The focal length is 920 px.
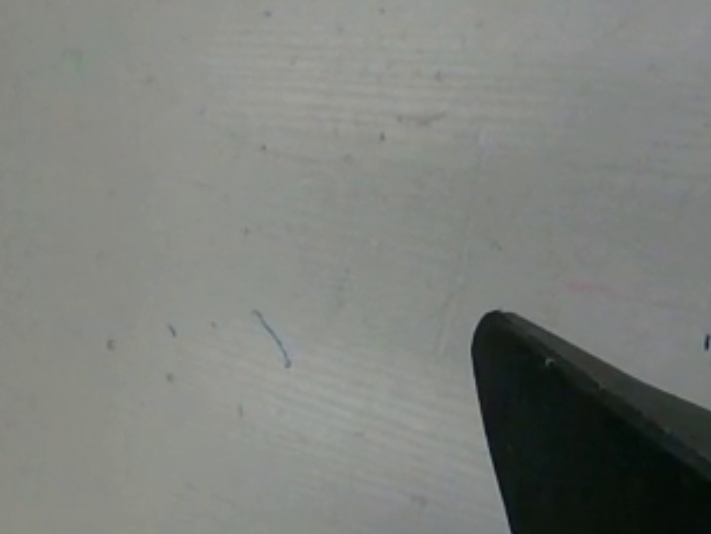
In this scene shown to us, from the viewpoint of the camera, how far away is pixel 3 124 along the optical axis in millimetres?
385

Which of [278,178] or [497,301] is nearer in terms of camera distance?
[497,301]

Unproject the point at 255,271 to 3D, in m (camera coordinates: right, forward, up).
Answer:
(-0.036, 0.322, -0.002)

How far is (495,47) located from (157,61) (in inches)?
5.26

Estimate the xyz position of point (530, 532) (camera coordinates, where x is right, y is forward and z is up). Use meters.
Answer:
(0.023, 0.131, -0.036)

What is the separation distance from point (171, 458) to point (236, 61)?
147 millimetres

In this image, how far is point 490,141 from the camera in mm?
284

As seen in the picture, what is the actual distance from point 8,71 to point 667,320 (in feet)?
0.931

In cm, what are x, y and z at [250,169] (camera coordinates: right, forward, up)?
(-3.8, 32.3, 3.5)

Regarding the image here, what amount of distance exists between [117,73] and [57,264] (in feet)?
0.270

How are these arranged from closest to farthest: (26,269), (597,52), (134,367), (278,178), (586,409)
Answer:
(586,409), (597,52), (278,178), (134,367), (26,269)

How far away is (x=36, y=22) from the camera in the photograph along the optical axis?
0.377 metres

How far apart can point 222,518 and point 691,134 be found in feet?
0.643

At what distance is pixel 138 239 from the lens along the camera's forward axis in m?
0.347

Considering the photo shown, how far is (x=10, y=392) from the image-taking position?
37.7 cm

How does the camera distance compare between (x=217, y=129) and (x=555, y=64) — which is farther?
(x=217, y=129)

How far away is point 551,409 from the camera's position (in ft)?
0.402

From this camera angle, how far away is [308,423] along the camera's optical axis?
0.310 meters

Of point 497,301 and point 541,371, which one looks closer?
point 541,371

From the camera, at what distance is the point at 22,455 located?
37.2cm

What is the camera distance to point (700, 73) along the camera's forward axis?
25.8 centimetres

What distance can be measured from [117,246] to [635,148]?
0.628ft

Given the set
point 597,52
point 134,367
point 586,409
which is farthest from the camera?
point 134,367
